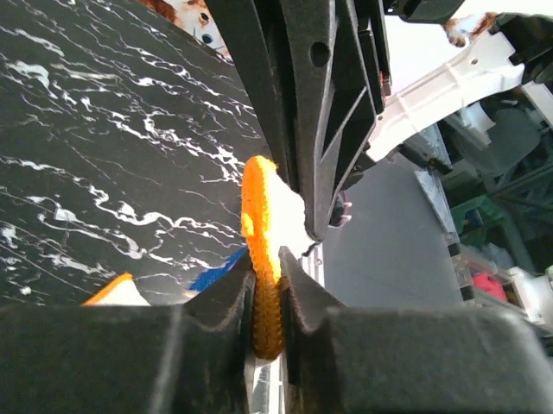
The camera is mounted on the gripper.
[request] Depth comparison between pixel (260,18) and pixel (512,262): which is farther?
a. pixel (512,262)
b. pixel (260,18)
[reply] a
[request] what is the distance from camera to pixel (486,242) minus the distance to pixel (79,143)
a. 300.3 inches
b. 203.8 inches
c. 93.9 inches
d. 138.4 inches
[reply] c
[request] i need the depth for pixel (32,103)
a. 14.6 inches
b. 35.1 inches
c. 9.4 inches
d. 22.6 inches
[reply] a
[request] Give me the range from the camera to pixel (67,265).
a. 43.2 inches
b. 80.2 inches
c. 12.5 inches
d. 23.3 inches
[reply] c
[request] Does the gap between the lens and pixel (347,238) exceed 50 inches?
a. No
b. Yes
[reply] a
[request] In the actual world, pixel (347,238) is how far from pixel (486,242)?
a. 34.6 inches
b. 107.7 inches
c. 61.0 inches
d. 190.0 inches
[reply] b
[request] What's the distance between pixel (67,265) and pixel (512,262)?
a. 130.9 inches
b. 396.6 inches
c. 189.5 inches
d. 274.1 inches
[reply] a
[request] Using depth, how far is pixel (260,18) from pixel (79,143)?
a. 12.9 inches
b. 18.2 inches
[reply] a
